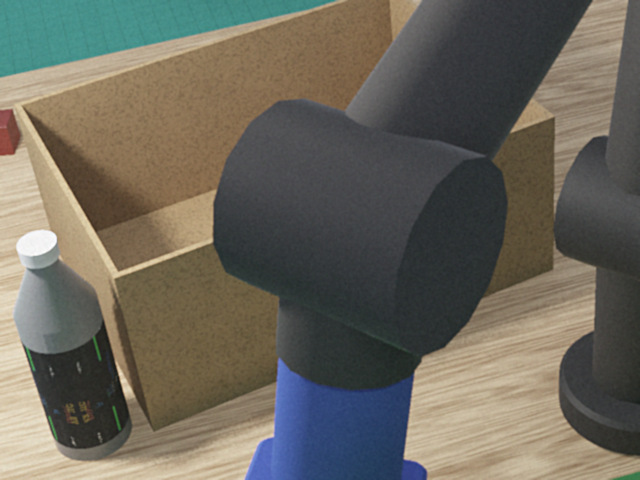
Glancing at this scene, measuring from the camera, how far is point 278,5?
11.557 feet

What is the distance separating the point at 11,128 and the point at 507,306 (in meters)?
0.616

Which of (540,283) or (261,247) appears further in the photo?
(540,283)

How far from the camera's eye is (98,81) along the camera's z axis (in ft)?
4.090

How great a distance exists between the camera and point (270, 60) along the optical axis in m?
1.319

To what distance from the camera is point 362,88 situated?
632 millimetres

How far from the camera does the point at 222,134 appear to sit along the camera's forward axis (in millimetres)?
1341

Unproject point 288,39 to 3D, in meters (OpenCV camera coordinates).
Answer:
(-0.032, -0.201, 1.315)

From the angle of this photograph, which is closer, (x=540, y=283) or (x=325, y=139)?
(x=325, y=139)

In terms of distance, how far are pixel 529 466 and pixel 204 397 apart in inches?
10.99

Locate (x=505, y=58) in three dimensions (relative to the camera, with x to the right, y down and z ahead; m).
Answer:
(0.088, -0.087, 0.624)

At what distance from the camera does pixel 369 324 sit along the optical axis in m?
0.583

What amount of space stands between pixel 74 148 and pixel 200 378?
303 millimetres

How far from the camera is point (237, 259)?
61.5 cm

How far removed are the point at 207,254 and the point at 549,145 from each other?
31.9cm

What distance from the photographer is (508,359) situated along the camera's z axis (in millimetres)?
1134

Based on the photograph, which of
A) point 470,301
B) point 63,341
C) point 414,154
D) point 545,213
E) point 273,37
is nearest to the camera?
point 414,154
